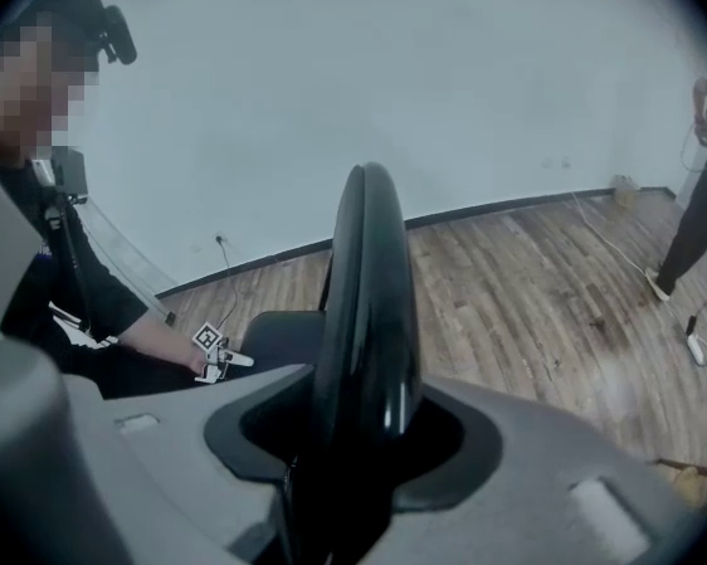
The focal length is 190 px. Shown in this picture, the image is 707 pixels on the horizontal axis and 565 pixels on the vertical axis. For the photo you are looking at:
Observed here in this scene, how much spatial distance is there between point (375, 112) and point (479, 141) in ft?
1.926

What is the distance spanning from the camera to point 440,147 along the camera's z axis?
31.50 inches

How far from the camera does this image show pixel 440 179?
939mm

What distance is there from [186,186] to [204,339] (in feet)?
3.300

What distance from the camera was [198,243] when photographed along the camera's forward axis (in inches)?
46.38

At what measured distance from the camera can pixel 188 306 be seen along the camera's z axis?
4.097 feet

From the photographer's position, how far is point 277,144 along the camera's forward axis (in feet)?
2.472

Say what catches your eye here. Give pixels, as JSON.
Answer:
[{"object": "backrest", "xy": [365, 302]}]

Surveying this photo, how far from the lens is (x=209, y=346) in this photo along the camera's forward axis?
45.5cm

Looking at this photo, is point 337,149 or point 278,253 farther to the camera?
point 278,253

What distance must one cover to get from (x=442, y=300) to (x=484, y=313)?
0.712 feet

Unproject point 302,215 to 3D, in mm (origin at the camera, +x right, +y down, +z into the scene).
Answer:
(-311, -405, 1092)

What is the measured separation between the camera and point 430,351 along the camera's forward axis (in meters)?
0.784

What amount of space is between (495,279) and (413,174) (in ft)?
2.352

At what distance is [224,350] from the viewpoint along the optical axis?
47.1 cm

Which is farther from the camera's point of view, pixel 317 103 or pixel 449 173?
pixel 449 173

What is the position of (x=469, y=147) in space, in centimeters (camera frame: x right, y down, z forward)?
(62.9, -71.6, 78.6)

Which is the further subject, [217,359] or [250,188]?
[250,188]
